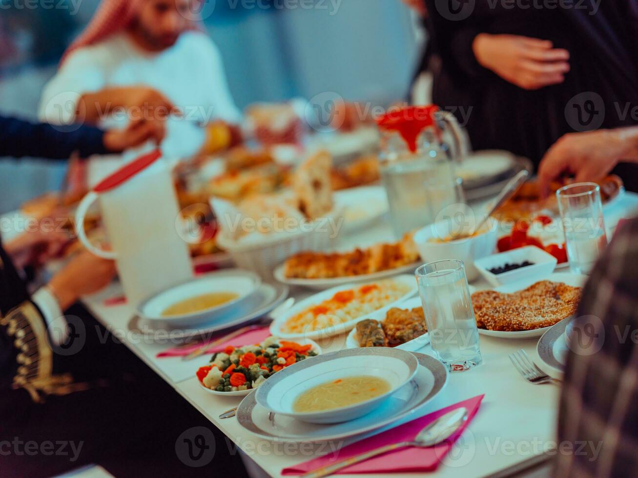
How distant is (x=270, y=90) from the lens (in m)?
8.10

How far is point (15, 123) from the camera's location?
2.44 meters

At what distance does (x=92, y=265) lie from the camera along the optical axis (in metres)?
1.88

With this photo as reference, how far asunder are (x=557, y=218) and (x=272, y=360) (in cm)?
83

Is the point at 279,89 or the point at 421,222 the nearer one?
the point at 421,222

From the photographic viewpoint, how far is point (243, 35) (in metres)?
7.77

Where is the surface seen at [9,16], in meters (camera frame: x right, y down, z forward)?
(-2.78, -2.00, 5.85)

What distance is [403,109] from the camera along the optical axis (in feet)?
5.25

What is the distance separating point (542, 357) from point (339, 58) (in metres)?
6.72

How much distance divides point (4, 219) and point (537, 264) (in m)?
2.48

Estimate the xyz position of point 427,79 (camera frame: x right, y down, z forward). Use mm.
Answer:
(752, -1106, 4535)

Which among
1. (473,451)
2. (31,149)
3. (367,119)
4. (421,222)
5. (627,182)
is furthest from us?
(367,119)

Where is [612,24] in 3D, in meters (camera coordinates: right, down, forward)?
(0.83, -0.60, 1.84)

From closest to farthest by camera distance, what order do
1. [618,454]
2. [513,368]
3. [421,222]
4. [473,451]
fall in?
[618,454] → [473,451] → [513,368] → [421,222]

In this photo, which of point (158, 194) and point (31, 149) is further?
point (31, 149)

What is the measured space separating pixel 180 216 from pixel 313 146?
4.66 ft

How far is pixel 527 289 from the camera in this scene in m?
1.17

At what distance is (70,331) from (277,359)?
1146 mm

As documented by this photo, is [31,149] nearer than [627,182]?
No

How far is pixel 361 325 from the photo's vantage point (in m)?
1.14

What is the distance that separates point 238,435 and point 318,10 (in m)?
6.86

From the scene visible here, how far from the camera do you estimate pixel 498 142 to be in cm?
239

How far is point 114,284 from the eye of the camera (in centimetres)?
207
